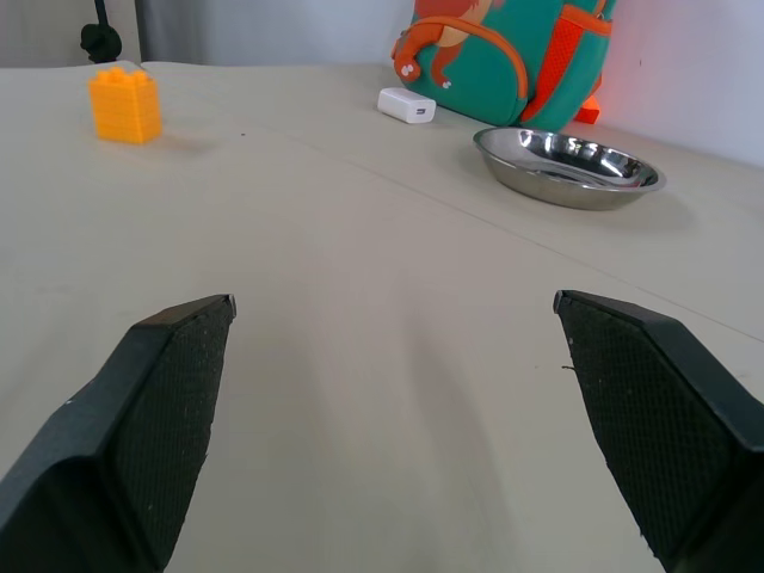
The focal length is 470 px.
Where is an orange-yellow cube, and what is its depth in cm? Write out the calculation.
Pixel: (125, 106)
Opposite edges: (120, 65), (131, 143)
Apparent size = √((131 − 120)² + (143 − 65)²) = 79 px
Actual size ≈ 5.3 cm
Distance from the camera = focal length × actual size ÷ apparent size = 470 × 5.3 ÷ 79 = 31.5 cm
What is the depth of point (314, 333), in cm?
18.1
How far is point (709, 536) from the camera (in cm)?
6.1
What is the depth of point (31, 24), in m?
0.91
